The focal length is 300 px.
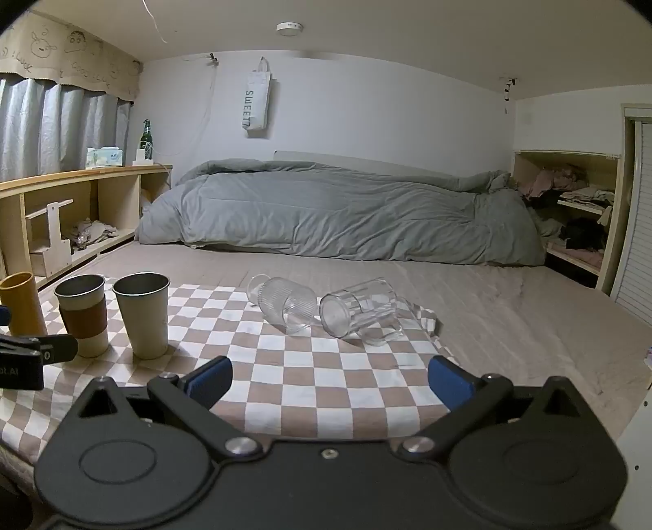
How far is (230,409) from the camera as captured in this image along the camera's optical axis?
1.001 feet

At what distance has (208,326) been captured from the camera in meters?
0.461

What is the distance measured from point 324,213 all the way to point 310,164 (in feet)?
1.235

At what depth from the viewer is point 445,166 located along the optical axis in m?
1.512

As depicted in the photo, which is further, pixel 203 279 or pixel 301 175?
pixel 301 175

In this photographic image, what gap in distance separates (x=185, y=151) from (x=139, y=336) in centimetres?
137.6

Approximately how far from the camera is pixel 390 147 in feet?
4.794

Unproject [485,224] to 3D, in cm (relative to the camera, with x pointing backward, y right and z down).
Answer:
(-130.1, 72.3, -27.7)

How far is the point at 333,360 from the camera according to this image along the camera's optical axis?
41.6 cm

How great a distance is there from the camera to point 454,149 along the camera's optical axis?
147.9 cm

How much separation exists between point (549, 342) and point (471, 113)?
1.384m

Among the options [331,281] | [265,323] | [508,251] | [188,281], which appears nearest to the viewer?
[265,323]

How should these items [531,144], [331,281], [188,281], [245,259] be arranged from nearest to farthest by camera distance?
[188,281] → [331,281] → [245,259] → [531,144]

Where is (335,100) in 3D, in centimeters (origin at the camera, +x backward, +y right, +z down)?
(-134.8, 0.8, -92.9)

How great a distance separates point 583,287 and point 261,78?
5.798ft

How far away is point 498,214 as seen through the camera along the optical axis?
1.331m

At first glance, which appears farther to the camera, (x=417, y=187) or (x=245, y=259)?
(x=417, y=187)

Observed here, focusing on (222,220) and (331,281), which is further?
(222,220)

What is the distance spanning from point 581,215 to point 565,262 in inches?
14.09

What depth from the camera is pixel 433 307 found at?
80.5 centimetres

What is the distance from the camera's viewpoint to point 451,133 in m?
1.447

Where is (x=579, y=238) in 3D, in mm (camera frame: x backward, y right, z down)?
(-1179, 1274, -228)

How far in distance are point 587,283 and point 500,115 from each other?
1076 millimetres
